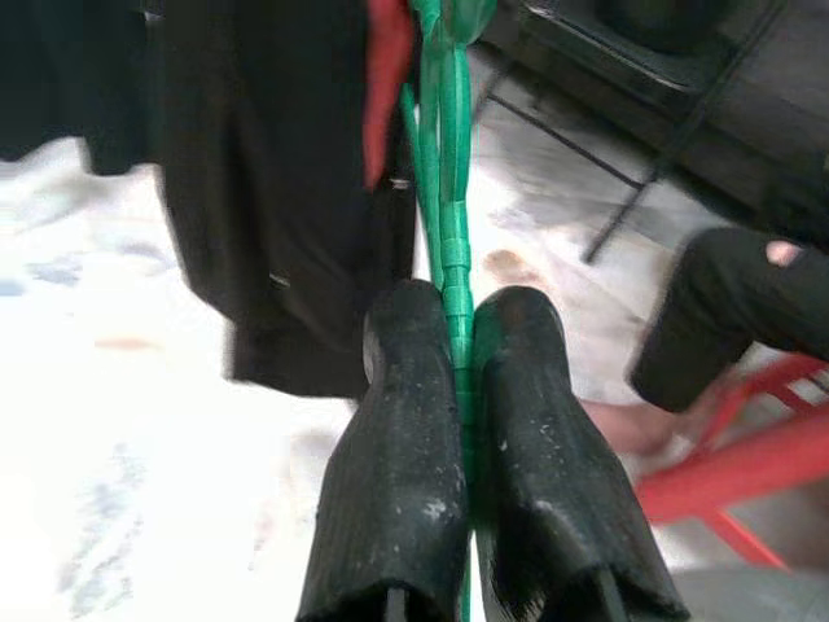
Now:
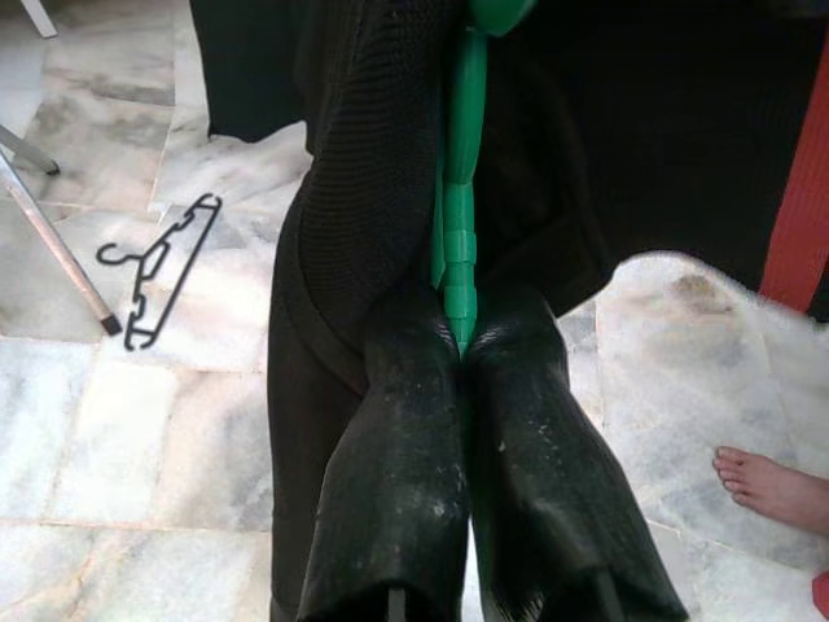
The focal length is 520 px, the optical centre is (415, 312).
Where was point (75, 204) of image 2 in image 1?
out of view
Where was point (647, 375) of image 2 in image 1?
hidden
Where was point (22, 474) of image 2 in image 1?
out of view
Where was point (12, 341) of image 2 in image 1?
out of view
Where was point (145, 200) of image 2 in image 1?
out of view
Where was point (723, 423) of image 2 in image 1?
hidden
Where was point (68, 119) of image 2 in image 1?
out of view
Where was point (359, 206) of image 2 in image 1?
moved
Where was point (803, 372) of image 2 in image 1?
[597, 319]
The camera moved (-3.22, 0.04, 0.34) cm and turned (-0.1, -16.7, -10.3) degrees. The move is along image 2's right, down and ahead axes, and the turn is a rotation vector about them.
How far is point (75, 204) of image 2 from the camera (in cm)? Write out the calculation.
Same point in image 1: out of view, so can't triangulate
Depth by eye ≈ 100.6 cm
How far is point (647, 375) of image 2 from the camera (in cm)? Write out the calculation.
Same point in image 1: hidden, so can't triangulate
Depth by eye ≈ 89.4 cm
